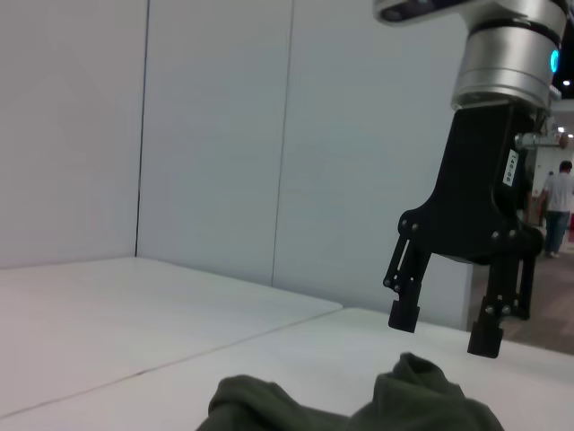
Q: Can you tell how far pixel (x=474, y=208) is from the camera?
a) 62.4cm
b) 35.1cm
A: b
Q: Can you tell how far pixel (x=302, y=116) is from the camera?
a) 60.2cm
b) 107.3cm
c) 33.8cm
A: b
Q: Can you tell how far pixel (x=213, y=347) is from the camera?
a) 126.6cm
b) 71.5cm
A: b
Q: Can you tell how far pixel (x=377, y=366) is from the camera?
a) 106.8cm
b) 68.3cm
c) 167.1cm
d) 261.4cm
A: b
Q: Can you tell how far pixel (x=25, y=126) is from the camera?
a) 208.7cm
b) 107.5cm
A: b
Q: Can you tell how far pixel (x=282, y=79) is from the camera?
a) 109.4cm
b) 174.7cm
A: a
